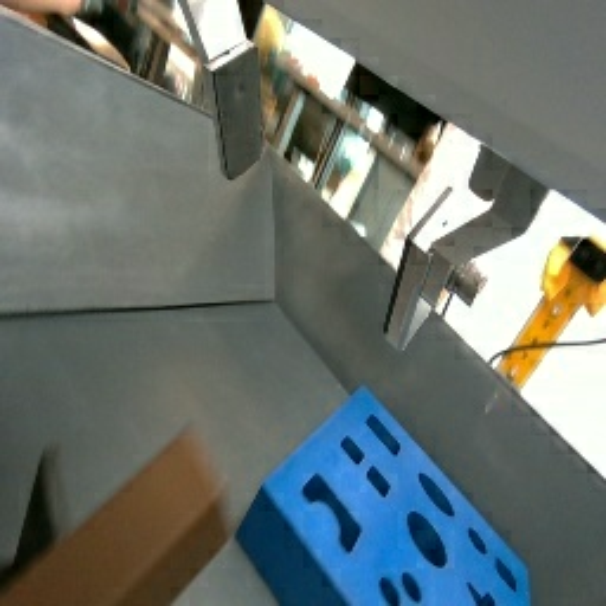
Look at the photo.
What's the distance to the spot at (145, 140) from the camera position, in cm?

43.9 cm

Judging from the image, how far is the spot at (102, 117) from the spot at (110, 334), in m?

0.180 m

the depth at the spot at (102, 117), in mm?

397 mm

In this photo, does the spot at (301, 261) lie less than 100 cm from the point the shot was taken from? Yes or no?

yes

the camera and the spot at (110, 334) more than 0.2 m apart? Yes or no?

yes

